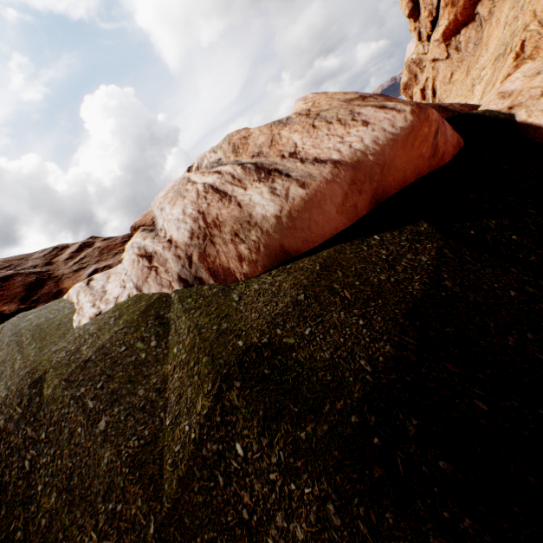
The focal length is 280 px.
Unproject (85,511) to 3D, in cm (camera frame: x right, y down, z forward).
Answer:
(-174, 225, 264)

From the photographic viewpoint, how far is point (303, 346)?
2919 mm

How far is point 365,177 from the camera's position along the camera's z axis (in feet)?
13.9

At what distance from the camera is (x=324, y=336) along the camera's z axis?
2955mm

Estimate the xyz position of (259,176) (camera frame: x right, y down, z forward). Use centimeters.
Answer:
(-20, -167, 481)

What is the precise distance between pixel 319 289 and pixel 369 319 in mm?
679

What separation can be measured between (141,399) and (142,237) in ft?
9.66

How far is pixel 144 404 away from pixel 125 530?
1.01m

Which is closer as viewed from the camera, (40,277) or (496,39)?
(40,277)

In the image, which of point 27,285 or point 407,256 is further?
point 27,285

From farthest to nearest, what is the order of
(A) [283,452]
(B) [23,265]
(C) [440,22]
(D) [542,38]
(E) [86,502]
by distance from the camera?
(C) [440,22]
(D) [542,38]
(B) [23,265]
(E) [86,502]
(A) [283,452]

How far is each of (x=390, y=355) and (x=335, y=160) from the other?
310 cm

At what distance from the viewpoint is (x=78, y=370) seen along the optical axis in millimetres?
3482

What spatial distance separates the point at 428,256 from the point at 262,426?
2.72 metres

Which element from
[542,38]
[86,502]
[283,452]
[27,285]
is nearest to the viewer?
[283,452]

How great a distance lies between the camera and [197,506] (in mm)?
2349

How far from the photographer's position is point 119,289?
4.65m

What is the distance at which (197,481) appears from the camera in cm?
243

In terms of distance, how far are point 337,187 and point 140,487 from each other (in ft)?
13.9

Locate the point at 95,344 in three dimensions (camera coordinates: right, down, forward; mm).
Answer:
(-2340, 964, 3729)

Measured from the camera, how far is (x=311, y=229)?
13.1ft

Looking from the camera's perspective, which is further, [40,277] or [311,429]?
[40,277]

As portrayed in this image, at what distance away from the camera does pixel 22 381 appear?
361cm
